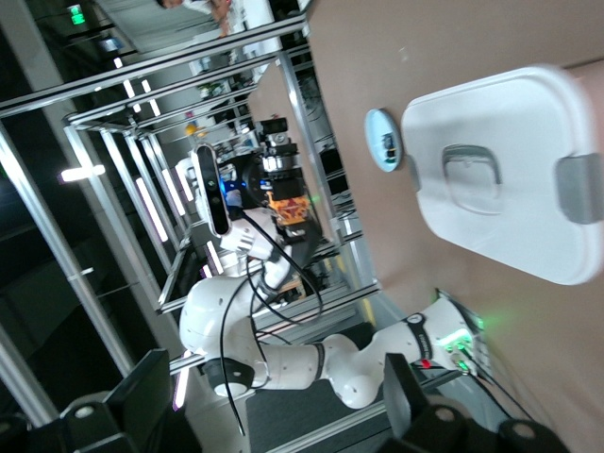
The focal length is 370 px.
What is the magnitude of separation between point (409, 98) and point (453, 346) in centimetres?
64.8

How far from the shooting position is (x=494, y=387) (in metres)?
0.95

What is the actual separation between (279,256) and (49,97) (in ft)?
4.14

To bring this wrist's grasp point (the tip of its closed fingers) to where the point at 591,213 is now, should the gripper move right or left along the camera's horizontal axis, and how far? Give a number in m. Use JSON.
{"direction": "right", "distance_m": 0.277}

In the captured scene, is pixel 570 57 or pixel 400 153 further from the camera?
pixel 400 153

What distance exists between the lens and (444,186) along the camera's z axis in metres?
0.54

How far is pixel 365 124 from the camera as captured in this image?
3.663 ft

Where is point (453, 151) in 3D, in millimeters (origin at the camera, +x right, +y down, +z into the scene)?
(202, -104, 493)

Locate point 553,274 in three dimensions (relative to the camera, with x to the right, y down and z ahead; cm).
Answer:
(27.7, 5.1, 40.2)

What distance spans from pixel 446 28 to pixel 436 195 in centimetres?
31.8

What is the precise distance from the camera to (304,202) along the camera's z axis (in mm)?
496

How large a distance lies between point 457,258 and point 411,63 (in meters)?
0.47

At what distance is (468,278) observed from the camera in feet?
2.91

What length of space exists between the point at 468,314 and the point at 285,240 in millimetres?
663

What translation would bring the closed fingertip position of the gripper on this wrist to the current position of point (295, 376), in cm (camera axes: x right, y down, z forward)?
(-0.8, 26.4, 63.2)

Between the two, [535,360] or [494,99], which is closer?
[494,99]

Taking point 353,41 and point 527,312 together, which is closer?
point 527,312

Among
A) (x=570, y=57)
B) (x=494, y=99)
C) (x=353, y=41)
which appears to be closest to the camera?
(x=494, y=99)

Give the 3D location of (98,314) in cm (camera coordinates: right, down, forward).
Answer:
(-83.4, 35.2, 147.0)

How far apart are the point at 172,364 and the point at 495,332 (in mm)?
1084

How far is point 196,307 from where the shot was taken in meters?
0.66

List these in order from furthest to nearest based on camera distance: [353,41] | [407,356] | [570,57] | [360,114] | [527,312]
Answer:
[360,114], [353,41], [407,356], [527,312], [570,57]

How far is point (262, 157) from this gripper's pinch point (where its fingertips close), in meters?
0.35

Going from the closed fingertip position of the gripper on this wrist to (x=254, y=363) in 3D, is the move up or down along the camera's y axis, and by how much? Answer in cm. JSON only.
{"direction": "down", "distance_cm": 20.6}

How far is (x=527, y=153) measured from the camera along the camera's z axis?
372mm

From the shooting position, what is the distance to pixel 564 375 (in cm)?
67.4

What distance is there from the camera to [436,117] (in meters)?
0.50
